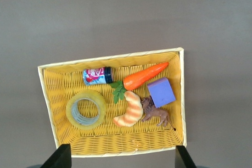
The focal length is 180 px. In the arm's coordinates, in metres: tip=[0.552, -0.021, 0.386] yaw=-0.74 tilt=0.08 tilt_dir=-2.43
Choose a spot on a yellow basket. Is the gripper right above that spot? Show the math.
Yellow basket: at (112, 58)
Going straight down, the gripper lands at: (132, 82)
Gap right in the image ≈ -0.050 m
Gap up in the image ≈ 0.068 m
Image right, in the arm's axes = (cos(yaw), sin(yaw)) = (cos(-0.74), sin(-0.74)) = (0.738, -0.674)
Image up, in the arm's axes = (-sin(yaw), cos(yaw)) = (0.674, 0.738)
Move = gap right × image right + gap up × image up = -0.050 × (0.738, -0.674) + 0.068 × (0.674, 0.738) = (0.009, 0.084) m
Target = tip + move = (0.552, -0.021) + (0.009, 0.084) = (0.561, 0.063) m
Length of the move = √(0.009² + 0.084²) = 0.084 m
Lined up (within 0.02 m)? 0.084 ≥ 0.02, so no
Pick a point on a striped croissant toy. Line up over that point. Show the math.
Striped croissant toy: at (128, 110)
Going straight down, the gripper lands at: (132, 82)
Gap right in the image ≈ -0.012 m
Gap up in the image ≈ -0.087 m
Image right, in the arm's axes = (cos(yaw), sin(yaw)) = (cos(-0.74), sin(-0.74)) = (0.738, -0.674)
Image up, in the arm's axes = (-sin(yaw), cos(yaw)) = (0.674, 0.738)
Move = gap right × image right + gap up × image up = -0.012 × (0.738, -0.674) + (-0.087) × (0.674, 0.738) = (-0.067, -0.056) m
Target = tip + move = (0.552, -0.021) + (-0.067, -0.056) = (0.485, -0.077) m
Length of the move = √((-0.067)² + (-0.056)²) = 0.087 m
Lined up already (within 0.02 m)? 0.087 ≥ 0.02, so no
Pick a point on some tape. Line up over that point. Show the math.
Tape: at (86, 109)
Going straight down, the gripper lands at: (132, 82)
Gap right in the image ≈ -0.149 m
Gap up in the image ≈ -0.092 m
Image right, in the arm's axes = (cos(yaw), sin(yaw)) = (cos(-0.74), sin(-0.74)) = (0.738, -0.674)
Image up, in the arm's axes = (-sin(yaw), cos(yaw)) = (0.674, 0.738)
Move = gap right × image right + gap up × image up = -0.149 × (0.738, -0.674) + (-0.092) × (0.674, 0.738) = (-0.172, 0.033) m
Target = tip + move = (0.552, -0.021) + (-0.172, 0.033) = (0.380, 0.012) m
Length of the move = √((-0.172)² + 0.033²) = 0.175 m
Lined up already (within 0.02 m)? 0.175 ≥ 0.02, so no
